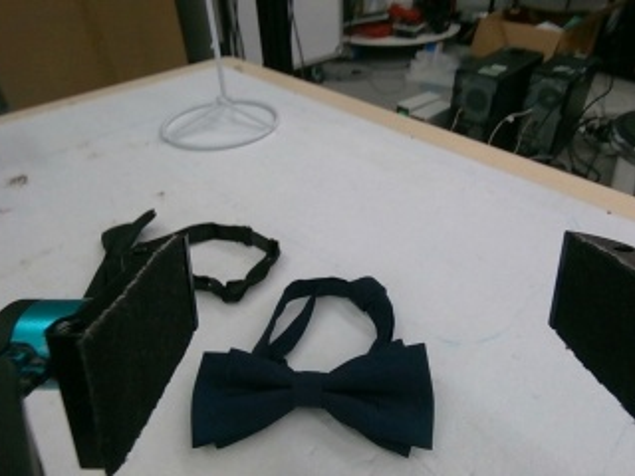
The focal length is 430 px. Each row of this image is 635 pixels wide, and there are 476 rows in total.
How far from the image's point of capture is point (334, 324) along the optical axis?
10.49 inches

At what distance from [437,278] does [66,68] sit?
1.979 m

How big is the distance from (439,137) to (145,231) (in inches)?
13.19

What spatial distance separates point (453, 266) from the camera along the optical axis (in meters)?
0.300

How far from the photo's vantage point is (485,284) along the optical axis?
0.285 meters

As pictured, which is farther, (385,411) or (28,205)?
(28,205)

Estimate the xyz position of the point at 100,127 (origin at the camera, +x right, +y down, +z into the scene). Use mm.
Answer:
(-261, -133, 523)

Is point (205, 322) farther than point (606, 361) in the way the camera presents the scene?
Yes

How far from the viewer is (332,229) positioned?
0.343 m

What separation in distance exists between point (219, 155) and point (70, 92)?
1.743m

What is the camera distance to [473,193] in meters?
0.370

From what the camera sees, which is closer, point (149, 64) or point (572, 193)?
point (572, 193)

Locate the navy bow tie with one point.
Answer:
(314, 389)

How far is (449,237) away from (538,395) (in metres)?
0.134

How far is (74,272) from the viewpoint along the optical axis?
0.318m

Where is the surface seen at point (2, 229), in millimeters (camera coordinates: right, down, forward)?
(-264, -7, 367)

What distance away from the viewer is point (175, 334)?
90 mm

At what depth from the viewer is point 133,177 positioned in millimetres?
423
